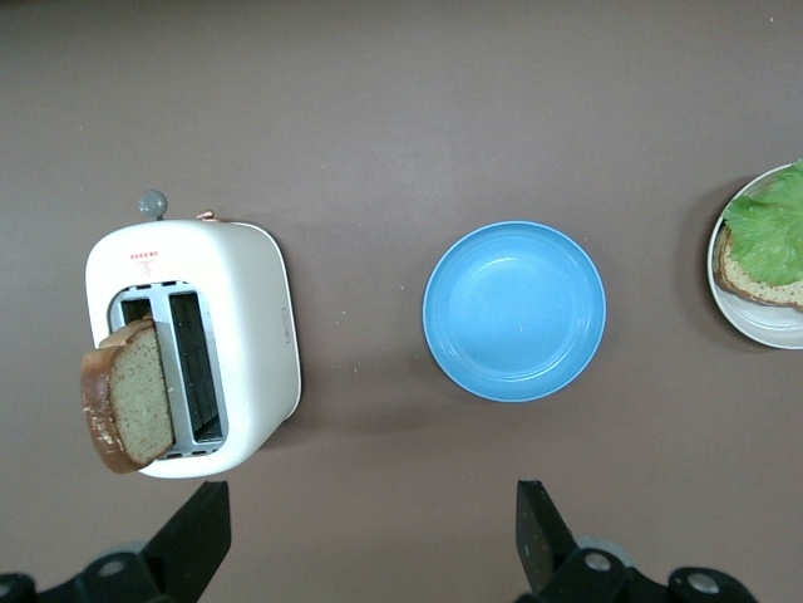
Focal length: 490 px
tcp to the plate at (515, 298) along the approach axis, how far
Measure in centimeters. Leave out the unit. 38.6
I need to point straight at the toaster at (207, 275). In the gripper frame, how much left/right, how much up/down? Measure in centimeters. left by 15.2 and up by 6.7
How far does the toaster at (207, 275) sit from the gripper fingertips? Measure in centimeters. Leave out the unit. 29.2
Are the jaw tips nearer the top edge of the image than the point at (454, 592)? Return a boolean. true
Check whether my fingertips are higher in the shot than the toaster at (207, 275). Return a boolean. false
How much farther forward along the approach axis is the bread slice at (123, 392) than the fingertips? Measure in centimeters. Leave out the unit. 18.9
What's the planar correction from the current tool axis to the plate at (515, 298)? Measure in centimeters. right by 13.2 and up by 3.8
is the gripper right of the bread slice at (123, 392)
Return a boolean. true
